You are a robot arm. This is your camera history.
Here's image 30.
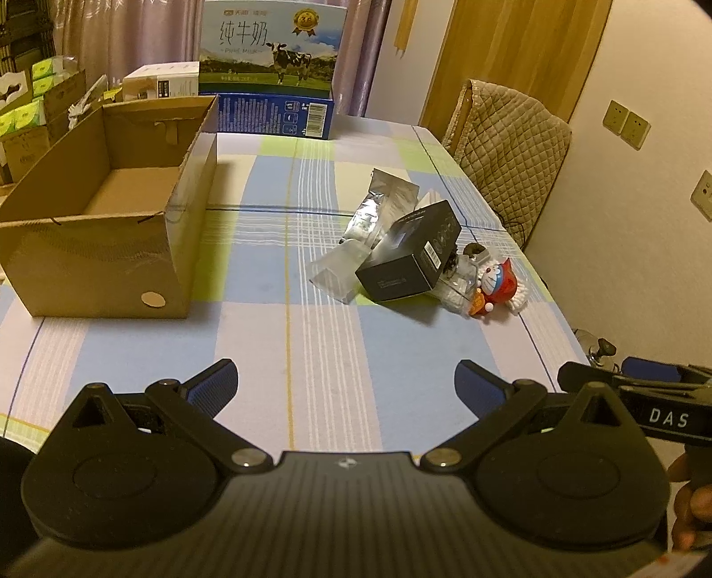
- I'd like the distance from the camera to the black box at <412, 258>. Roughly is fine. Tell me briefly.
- Maybe 0.31 m.
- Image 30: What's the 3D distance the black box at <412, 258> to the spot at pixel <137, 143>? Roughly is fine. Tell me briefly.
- About 0.48 m.
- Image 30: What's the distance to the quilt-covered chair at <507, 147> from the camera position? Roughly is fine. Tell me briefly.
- 0.83 m.
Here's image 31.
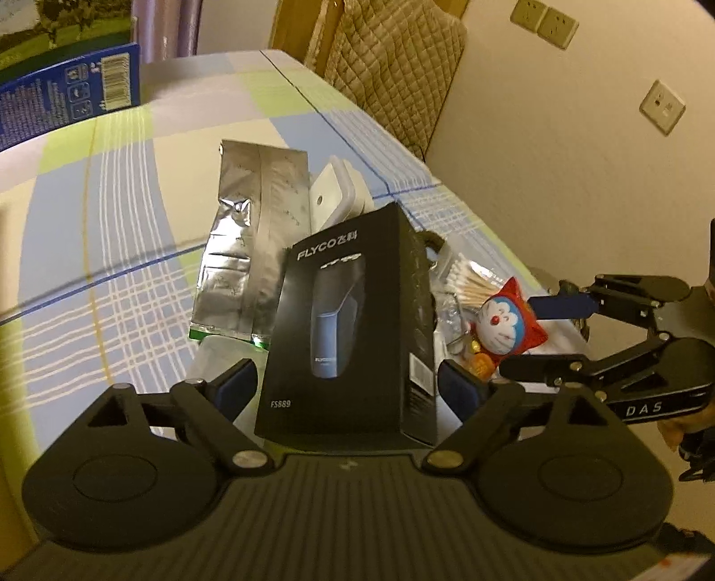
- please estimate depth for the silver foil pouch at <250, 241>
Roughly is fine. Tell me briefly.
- I'd say 0.20 m.
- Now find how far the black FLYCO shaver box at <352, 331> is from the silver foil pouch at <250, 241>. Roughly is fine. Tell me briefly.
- They're about 0.10 m apart.
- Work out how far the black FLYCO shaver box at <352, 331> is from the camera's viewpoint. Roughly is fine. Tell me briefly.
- The depth is 0.15 m.
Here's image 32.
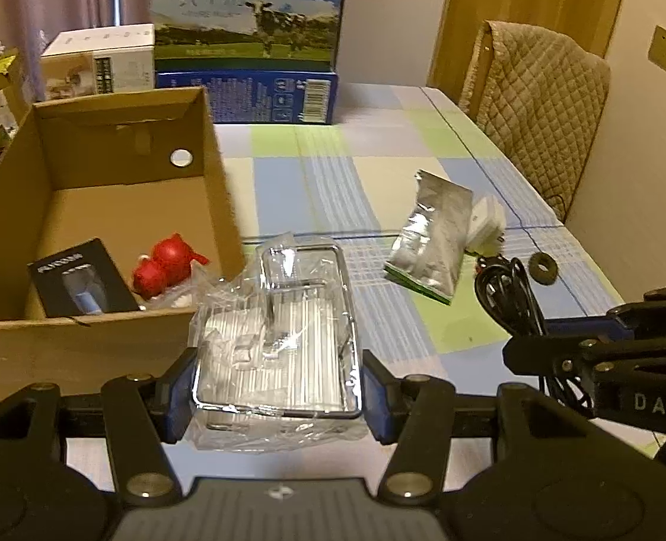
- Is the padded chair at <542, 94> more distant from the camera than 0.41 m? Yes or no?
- Yes.
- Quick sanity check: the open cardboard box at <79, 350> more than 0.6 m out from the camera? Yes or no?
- No.
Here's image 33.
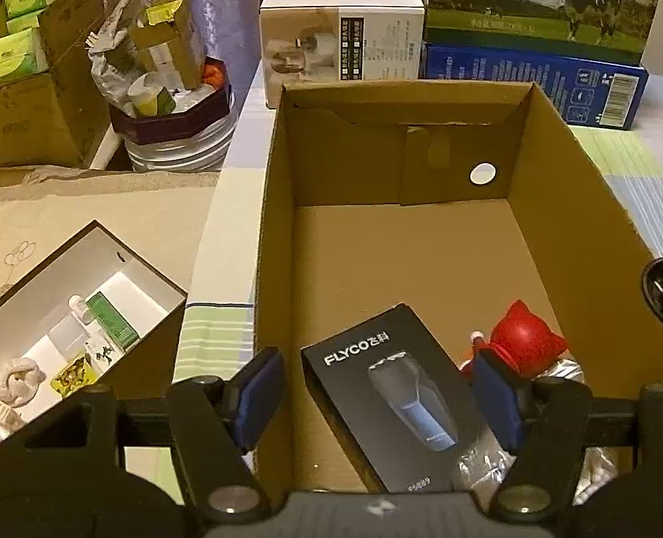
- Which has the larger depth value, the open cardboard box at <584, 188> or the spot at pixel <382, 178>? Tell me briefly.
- Looks like the spot at pixel <382, 178>.
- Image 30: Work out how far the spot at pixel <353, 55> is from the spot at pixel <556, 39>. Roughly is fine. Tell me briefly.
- That's roughly 0.97 m.
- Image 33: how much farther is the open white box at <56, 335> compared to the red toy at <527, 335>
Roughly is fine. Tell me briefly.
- Roughly 0.37 m.
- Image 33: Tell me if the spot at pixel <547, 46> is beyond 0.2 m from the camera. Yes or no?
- Yes.
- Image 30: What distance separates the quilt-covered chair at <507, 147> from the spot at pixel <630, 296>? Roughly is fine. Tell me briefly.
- Around 0.55 m, point to point.
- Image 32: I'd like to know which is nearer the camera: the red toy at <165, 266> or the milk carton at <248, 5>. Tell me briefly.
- The red toy is the nearer one.
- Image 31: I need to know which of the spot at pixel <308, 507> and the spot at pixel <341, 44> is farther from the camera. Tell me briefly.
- The spot at pixel <341, 44> is further.
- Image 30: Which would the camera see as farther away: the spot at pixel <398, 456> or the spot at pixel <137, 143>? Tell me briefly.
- The spot at pixel <137, 143> is farther.
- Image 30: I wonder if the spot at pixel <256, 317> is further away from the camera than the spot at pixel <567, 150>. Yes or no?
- No.
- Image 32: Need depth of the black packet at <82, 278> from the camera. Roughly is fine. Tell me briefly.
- Estimated at 0.34 m.
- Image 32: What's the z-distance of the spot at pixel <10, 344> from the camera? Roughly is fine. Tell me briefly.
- Close to 0.21 m.
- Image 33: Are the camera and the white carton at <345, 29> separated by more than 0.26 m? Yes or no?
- Yes.
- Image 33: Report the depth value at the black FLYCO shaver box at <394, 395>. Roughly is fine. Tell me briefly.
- It's about 0.28 m away.
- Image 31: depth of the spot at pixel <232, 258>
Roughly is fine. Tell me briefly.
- 0.20 m.
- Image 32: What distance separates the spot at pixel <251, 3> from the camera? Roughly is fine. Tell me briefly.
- That's 0.53 m.
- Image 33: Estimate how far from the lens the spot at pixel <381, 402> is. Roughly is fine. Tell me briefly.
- Estimated at 0.28 m.
